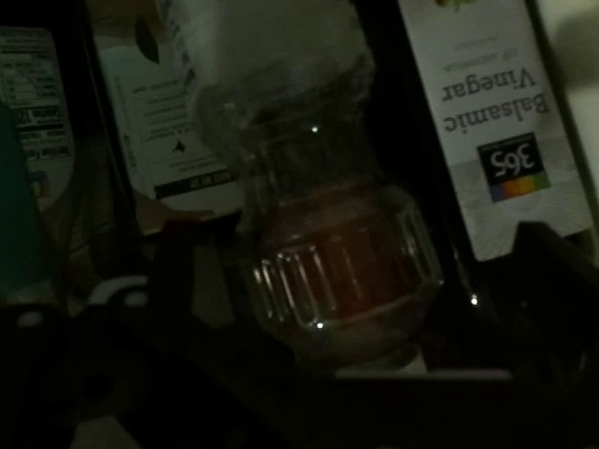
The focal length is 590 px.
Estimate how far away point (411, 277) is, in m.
0.18
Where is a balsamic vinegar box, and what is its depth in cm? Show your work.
Pixel: (508, 153)
Opposite edges: (420, 75), (536, 39)
Apparent span = sqrt((536 - 420)^2 + (75 - 39)^2) = 121 px
True span: about 4.4 cm
Depth = focal length * true span / apparent span = 590 * 4.4 / 121 = 21.5 cm
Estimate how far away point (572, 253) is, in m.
0.14
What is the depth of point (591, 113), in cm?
19.1
